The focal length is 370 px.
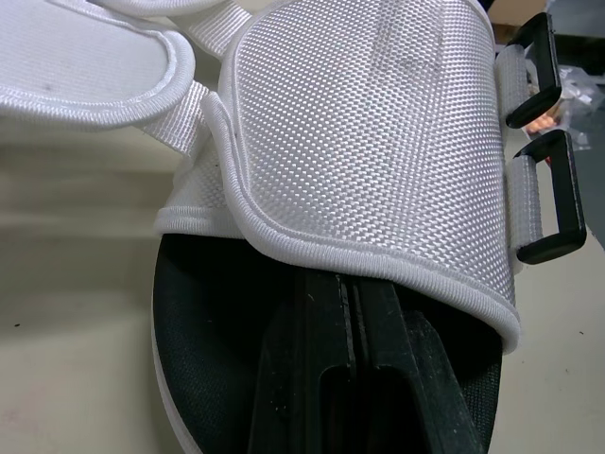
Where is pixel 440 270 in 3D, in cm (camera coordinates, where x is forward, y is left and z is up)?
(7.5, -2.7, -0.9)

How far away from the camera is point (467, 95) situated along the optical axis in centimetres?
10.2

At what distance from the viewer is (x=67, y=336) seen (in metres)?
0.107

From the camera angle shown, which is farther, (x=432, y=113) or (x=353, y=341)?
(x=432, y=113)

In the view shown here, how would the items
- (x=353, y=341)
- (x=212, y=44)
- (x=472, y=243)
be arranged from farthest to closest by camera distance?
(x=212, y=44)
(x=472, y=243)
(x=353, y=341)

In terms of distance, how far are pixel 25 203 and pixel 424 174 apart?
0.136m

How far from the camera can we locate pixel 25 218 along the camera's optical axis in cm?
12.8

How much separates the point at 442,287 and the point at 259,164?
0.163 feet

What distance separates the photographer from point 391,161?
86 mm

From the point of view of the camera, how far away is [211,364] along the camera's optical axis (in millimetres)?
94

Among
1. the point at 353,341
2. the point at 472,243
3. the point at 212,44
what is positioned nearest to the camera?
the point at 353,341

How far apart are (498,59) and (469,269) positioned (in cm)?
7.9

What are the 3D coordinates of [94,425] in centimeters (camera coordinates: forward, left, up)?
(9.5, 5.5, -5.2)

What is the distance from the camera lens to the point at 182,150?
0.106m

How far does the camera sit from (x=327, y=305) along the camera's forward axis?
2.56 inches

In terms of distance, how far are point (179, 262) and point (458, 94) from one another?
9.1 cm

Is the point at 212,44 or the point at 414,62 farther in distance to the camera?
the point at 212,44

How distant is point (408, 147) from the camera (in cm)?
9.0

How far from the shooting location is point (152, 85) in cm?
9.8

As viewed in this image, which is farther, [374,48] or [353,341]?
[374,48]

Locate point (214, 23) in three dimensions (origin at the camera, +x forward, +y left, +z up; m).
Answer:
(0.131, 0.032, 0.072)

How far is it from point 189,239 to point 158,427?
0.170 feet

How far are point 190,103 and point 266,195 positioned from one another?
44 millimetres
